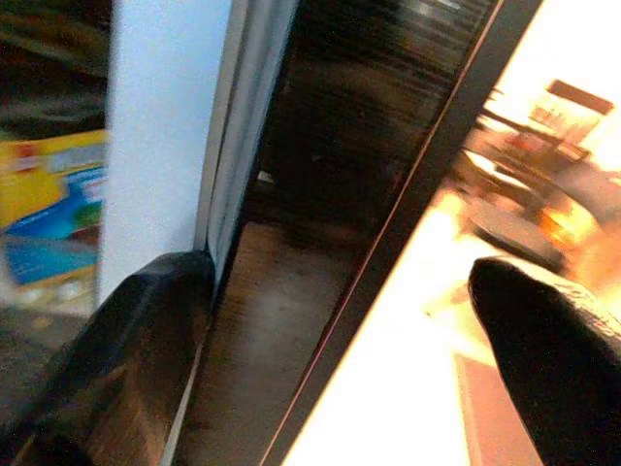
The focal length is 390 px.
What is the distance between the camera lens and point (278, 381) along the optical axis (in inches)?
4.13

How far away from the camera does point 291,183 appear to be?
2.86 inches

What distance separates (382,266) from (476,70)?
4.1 centimetres

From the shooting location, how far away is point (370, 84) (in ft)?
0.215

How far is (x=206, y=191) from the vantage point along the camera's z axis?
9.5 cm

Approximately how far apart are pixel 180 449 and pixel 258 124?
0.103 metres

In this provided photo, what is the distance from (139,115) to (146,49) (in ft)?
0.045

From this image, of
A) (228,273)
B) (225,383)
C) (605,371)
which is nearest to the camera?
(605,371)

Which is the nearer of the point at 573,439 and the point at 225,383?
the point at 573,439

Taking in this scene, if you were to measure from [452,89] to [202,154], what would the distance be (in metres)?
0.055

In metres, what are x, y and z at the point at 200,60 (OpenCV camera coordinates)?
(-0.023, -0.035, 0.080)

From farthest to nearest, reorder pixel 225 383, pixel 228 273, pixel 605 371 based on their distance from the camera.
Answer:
pixel 225 383
pixel 228 273
pixel 605 371

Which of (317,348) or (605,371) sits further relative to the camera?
(317,348)

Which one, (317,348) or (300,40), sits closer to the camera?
(300,40)

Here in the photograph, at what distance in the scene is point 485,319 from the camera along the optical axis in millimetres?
93

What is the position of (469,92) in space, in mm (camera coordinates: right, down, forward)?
(28, -24, 67)

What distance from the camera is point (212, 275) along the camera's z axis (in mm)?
89

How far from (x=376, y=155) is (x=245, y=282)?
0.039 metres

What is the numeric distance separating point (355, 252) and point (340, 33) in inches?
1.63

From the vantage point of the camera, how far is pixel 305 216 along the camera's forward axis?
7.7 centimetres

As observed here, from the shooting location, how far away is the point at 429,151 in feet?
0.234

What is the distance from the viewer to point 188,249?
10.3 cm

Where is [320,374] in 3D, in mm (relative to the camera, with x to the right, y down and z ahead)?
(3, 39, 105)
